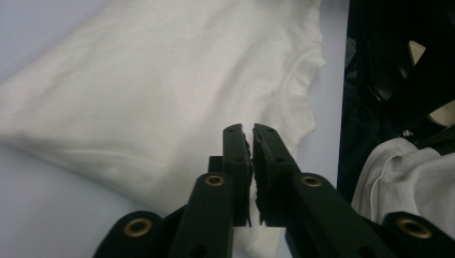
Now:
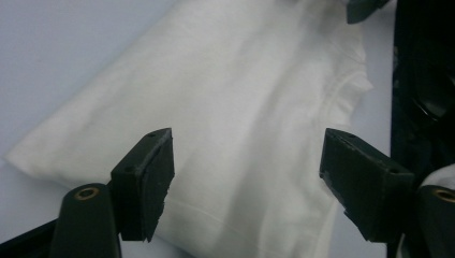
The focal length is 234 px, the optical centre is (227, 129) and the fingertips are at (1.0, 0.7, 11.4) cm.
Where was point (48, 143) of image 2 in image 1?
[9, 105]
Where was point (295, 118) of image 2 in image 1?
[257, 89]
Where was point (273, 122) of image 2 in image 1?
[236, 91]
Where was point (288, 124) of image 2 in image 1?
[250, 94]
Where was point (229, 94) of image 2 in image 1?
[194, 65]
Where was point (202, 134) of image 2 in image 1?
[168, 100]
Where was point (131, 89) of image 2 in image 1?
[95, 56]
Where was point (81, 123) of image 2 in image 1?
[43, 86]
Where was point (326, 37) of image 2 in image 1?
[287, 17]
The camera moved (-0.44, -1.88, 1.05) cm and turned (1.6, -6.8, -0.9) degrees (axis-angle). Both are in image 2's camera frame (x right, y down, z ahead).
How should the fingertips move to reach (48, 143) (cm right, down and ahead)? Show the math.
Same point in image 1: (9, 105)
Lens distortion: small
Corrected for the turn = (9, 105) rotated by (-1.6, 6.8, 0.9) degrees = (57, 111)
Shift in y = 111 − 143 = -32 px
Pixels from centre = 111 − 129 = -18 px
Depth = (focal length × move down − pixels from centre × move ahead) ÷ shift = (234 × (-1.88) − (-18) × 1.05) ÷ (-32) = (-439.92 − (-18.9)) ÷ (-32) = -421.02 ÷ (-32) = 13.2 cm
Right of the camera = (x − centre x) × depth ÷ focal length = (48 − 227) × 13.2 ÷ 234 = -10.1 cm
Down from the camera = (y − centre y) × depth ÷ focal length = (143 − 129) × 13.2 ÷ 234 = 0.8 cm
Offset = (right, down, depth) − fingertips = (-10.1, 0.8, 13.2) − (1.0, 0.7, 11.4) = (-11.1, 0.1, 1.8) cm
Between the fingers? no
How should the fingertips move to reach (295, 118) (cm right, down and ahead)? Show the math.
Same point in image 1: (257, 89)
Lens distortion: small
Corrected for the turn = (257, 89) rotated by (-1.6, 6.8, 0.9) degrees = (286, 96)
Shift in y = 96 − 118 = -22 px
Pixels from centre = 96 − 129 = -33 px
Depth = (focal length × move down − pixels from centre × move ahead) ÷ shift = (234 × (-1.88) − (-33) × 1.05) ÷ (-22) = (-439.92 − (-34.65)) ÷ (-22) = -405.27 ÷ (-22) = 18.4 cm
Right of the camera = (x − centre x) × depth ÷ focal length = (295 − 227) × 18.4 ÷ 234 = 5.3 cm
Down from the camera = (y − centre y) × depth ÷ focal length = (118 − 129) × 18.4 ÷ 234 = -0.9 cm
Offset = (right, down, depth) − fingertips = (5.3, -0.9, 18.4) − (1.0, 0.7, 11.4) = (4.3, -1.6, 7.0) cm
Between the fingers? no
